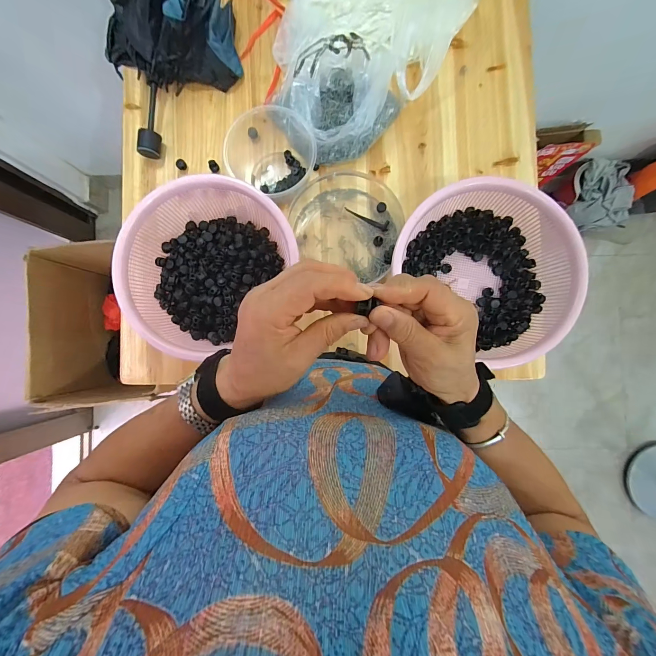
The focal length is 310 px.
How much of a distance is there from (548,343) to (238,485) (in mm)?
477

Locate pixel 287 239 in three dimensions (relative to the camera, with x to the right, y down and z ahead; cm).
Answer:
(-6.2, -13.6, 48.1)

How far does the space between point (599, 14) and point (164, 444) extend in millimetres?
2324

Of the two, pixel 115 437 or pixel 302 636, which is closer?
pixel 302 636

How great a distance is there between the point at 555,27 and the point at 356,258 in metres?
1.981

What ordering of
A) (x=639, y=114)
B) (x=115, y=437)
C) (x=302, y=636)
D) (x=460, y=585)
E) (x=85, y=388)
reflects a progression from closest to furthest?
(x=302, y=636), (x=460, y=585), (x=115, y=437), (x=85, y=388), (x=639, y=114)

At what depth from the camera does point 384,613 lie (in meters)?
0.138

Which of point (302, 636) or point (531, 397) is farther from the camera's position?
point (531, 397)

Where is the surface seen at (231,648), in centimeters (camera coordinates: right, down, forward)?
(-3.8, 12.7, 12.4)

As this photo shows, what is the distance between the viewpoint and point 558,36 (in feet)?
5.098

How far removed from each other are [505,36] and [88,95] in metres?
1.376

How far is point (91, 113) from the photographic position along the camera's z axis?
3.896ft

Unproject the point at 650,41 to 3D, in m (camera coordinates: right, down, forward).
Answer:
(1.342, -1.192, 1.304)

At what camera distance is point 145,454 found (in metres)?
0.275

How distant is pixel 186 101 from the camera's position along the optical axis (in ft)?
1.976

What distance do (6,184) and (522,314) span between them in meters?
1.785

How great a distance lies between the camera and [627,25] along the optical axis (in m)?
1.345

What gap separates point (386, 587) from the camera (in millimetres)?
147

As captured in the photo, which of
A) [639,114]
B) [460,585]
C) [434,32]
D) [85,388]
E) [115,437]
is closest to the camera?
[460,585]

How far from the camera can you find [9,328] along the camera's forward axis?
129.0cm

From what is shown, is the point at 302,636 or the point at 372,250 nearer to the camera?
the point at 302,636

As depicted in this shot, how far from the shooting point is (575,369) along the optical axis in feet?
4.494

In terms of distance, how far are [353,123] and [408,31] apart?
0.179 m
